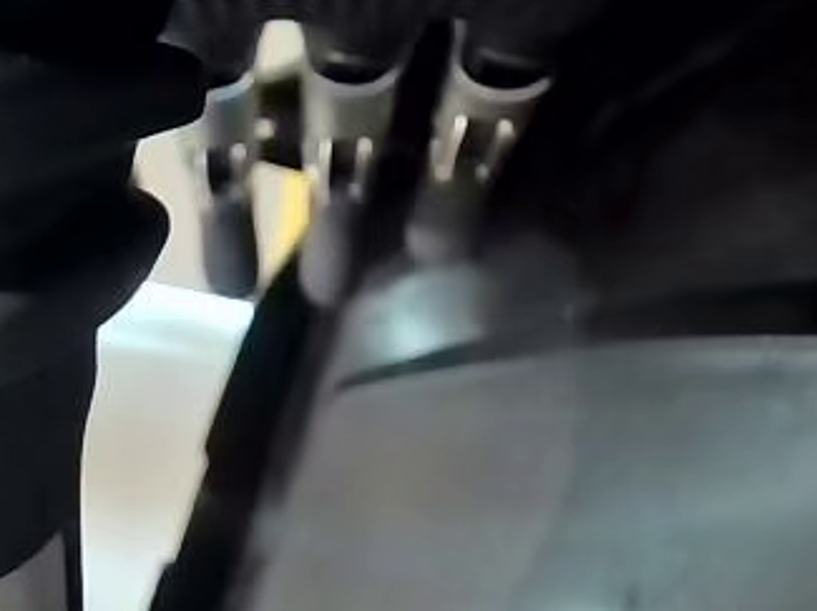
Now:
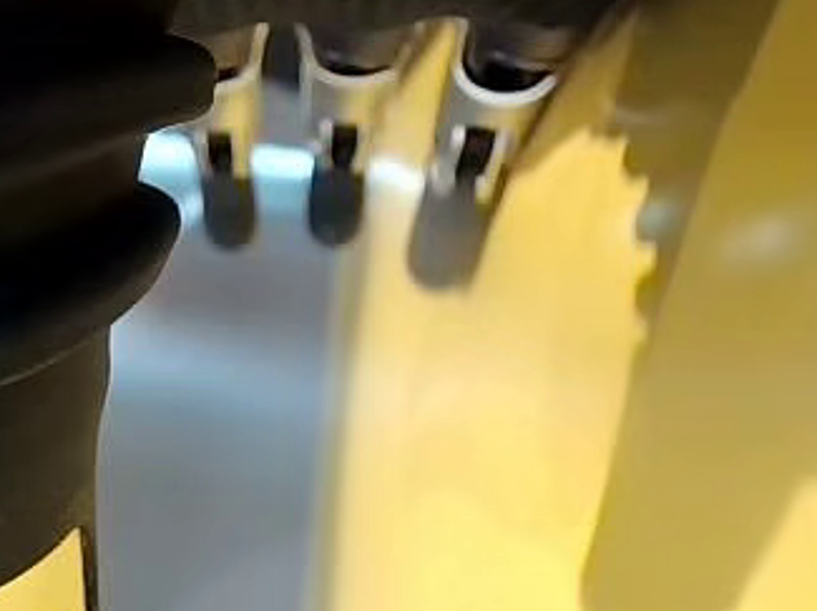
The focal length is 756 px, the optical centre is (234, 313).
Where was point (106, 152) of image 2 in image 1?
on the gripper
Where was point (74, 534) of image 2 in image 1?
on the gripper
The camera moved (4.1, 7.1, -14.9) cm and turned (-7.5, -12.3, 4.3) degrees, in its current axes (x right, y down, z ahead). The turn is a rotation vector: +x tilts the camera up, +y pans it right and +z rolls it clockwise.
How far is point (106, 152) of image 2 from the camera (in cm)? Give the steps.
Match in image 1: it moves with the camera, so can't triangulate
Estimated depth ≈ 6.2 cm
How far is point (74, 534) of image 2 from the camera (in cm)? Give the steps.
Match in image 1: it moves with the camera, so can't triangulate
Estimated depth ≈ 8.1 cm
